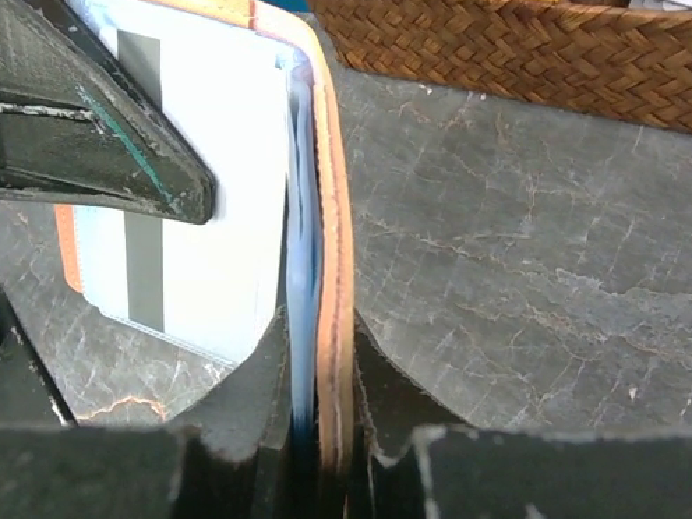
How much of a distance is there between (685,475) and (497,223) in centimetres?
27.3

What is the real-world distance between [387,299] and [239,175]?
17.7cm

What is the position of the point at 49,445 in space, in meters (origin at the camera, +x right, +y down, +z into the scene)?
(-0.017, 0.010, 0.033)

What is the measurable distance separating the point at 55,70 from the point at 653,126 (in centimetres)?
25.5

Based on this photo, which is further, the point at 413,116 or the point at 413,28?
the point at 413,116

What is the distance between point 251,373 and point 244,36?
7.3cm

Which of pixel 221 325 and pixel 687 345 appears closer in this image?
pixel 221 325

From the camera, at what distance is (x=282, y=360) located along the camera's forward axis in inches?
4.12

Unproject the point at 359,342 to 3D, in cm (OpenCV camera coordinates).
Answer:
(0.2, 1.6, 11.6)

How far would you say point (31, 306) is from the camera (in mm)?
413

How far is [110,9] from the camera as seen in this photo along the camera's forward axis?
0.451 feet

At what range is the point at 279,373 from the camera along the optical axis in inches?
3.90

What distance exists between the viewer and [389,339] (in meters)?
0.302

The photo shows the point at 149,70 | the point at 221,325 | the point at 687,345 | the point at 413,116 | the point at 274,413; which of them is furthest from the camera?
the point at 413,116

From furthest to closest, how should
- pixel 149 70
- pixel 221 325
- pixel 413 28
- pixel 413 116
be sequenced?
pixel 413 116 → pixel 413 28 → pixel 221 325 → pixel 149 70

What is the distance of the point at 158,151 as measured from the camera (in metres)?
0.143

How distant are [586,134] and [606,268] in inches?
2.71

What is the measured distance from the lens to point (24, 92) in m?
0.149

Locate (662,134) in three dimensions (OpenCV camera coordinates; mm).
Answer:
(146, -58, 281)

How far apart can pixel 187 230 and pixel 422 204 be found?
0.594 feet

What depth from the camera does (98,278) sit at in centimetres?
17.8

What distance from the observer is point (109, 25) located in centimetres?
13.9
